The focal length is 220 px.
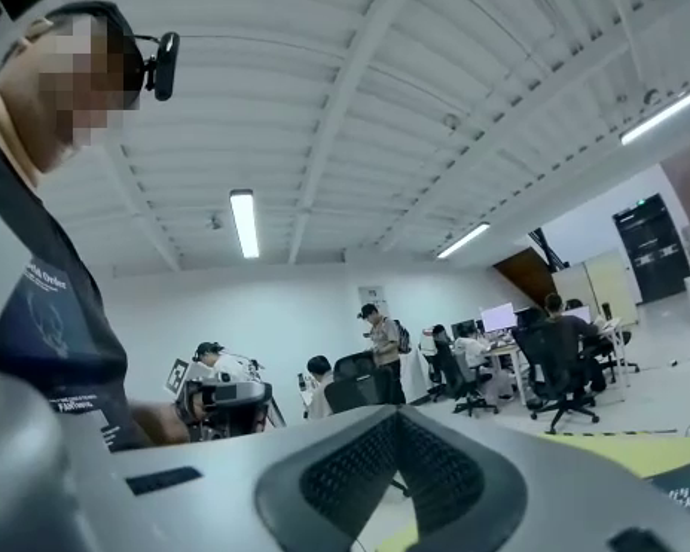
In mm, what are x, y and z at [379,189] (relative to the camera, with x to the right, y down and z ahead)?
(399, -1060, 2664)

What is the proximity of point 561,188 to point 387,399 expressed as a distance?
3935 millimetres

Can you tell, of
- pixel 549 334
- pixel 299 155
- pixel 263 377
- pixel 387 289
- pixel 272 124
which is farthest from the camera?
pixel 387 289

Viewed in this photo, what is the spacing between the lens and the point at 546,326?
4.319ft

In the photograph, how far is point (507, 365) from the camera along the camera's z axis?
115.48 inches

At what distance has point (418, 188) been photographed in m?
2.686

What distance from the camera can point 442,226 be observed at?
12.089ft

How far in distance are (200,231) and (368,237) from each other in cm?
249.4

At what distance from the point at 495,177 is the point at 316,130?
235.4 cm

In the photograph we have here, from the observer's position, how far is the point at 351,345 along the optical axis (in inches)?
135.15

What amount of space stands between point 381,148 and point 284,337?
2759 mm

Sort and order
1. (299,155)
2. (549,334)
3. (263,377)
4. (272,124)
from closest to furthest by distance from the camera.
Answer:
(549,334)
(272,124)
(299,155)
(263,377)

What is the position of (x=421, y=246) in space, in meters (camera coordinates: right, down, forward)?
(1.537, -0.632, 4.382)

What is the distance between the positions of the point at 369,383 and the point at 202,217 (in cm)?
262.3

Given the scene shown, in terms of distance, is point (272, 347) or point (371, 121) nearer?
point (371, 121)

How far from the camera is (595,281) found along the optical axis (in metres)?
3.155

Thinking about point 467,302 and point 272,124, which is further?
point 467,302

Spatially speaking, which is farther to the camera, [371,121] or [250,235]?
[250,235]

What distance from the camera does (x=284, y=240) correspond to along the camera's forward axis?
345.6 cm

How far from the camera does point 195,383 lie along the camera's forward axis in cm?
27.7

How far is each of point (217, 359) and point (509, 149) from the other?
3950 millimetres

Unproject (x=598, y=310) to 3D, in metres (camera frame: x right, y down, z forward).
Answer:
(5.637, 0.616, 3.037)

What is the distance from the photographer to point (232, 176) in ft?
6.964
